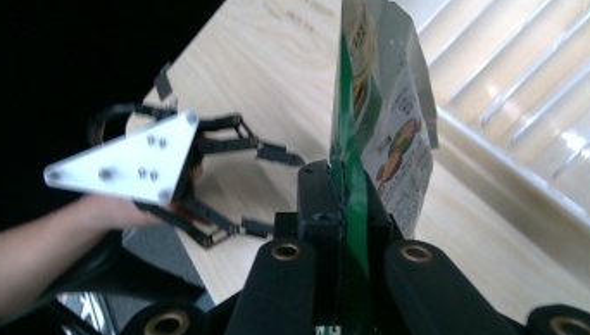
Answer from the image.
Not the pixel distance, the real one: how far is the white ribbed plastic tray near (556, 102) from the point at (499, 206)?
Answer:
8.4 centimeters
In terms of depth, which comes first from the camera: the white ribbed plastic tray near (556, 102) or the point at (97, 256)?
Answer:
The white ribbed plastic tray near (556, 102)
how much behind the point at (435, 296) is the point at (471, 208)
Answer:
21.7 centimeters
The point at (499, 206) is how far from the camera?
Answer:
26.8 centimeters
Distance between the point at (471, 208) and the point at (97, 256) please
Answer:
39.6 centimeters
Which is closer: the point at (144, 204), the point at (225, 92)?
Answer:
The point at (144, 204)
